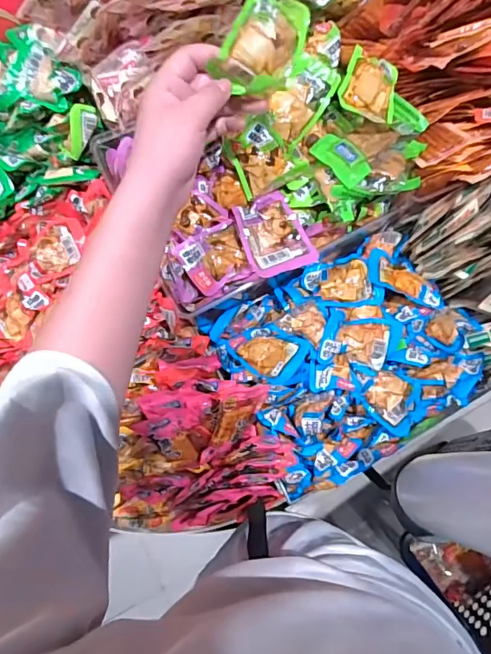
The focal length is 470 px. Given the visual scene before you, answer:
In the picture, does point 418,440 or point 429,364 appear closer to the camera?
point 429,364

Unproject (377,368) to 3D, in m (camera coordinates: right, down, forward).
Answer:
(0.161, 0.050, 0.579)

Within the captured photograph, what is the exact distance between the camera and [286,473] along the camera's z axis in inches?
22.51

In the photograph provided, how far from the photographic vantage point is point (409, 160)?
512 millimetres

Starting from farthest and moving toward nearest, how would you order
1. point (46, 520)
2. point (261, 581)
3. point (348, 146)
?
1. point (348, 146)
2. point (261, 581)
3. point (46, 520)

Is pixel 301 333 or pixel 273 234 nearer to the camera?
pixel 273 234

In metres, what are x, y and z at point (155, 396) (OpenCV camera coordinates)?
(-0.107, 0.083, 0.561)

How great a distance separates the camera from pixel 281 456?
22.45 inches

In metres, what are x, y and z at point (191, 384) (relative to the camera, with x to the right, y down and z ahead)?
(-0.065, 0.070, 0.574)

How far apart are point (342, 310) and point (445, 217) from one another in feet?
0.582

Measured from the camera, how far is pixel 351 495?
148.2 cm

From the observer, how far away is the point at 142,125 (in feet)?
1.236

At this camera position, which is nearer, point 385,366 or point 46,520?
point 46,520

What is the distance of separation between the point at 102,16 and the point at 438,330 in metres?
0.534

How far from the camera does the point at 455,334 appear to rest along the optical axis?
0.592 metres

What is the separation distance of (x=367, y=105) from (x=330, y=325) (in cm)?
24.6

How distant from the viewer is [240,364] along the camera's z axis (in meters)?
0.605

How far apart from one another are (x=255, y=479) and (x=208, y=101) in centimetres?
41.4

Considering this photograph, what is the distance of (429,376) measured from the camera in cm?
58.5

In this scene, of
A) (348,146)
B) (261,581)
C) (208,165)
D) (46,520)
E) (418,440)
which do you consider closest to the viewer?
(46,520)

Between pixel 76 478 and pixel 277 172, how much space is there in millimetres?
369

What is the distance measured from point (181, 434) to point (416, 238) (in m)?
0.383

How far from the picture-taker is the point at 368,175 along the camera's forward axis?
0.494 meters
